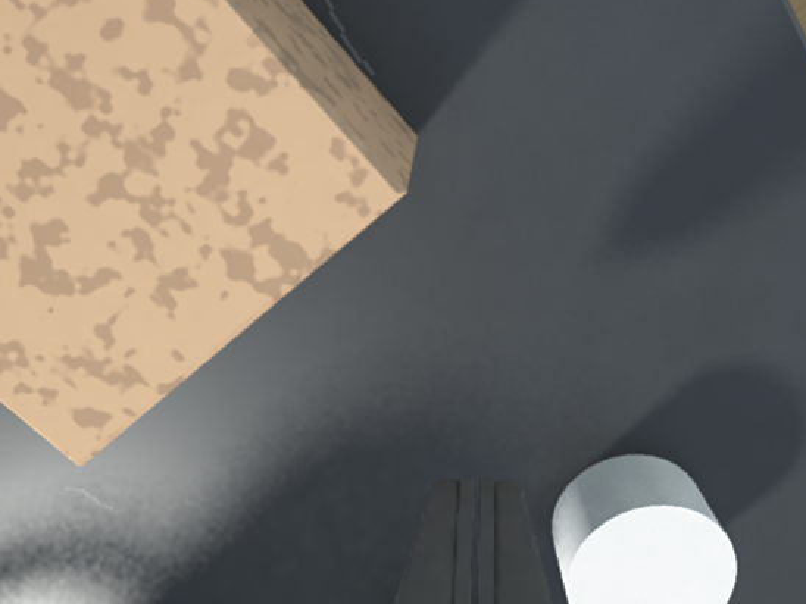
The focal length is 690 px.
1. Say the depth of the spot at pixel 780,487. Give it in centimeters. Just the number.
16
2. Should you shift left or right to be lined up with the box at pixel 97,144?
left
3. Left/right offset of the cap with respect to the end effector? Give it in centimeters.
right by 3
4. Does reaching the spot at pixel 409,356 mean moving the hand left or right?
left
